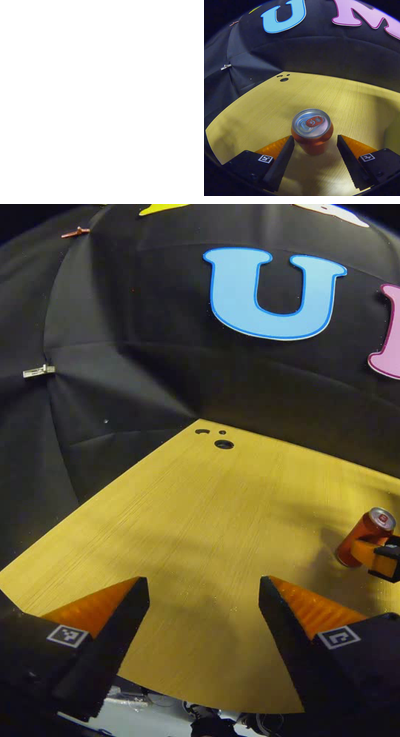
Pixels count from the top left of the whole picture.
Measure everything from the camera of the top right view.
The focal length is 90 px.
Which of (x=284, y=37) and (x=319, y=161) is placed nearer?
(x=319, y=161)

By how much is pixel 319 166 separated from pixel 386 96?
1.418 feet

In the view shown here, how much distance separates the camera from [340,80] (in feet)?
1.419

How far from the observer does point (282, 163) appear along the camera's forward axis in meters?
0.071

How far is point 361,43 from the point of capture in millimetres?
218

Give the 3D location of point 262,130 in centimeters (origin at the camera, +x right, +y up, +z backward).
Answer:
(-13.4, -11.6, -25.1)

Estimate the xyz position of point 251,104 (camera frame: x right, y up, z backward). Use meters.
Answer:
(-0.253, -0.032, -0.384)

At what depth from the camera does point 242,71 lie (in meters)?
0.649

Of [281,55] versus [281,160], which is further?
[281,55]

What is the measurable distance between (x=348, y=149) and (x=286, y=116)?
0.231 meters

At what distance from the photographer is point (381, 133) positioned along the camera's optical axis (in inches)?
6.07

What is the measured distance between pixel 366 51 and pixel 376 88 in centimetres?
22.5

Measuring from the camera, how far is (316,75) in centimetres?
53.3

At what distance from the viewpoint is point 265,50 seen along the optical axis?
51.1 centimetres

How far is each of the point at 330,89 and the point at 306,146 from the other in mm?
325

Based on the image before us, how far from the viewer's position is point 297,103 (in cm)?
33.2

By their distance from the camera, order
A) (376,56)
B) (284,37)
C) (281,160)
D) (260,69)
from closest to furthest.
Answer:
(281,160), (376,56), (284,37), (260,69)
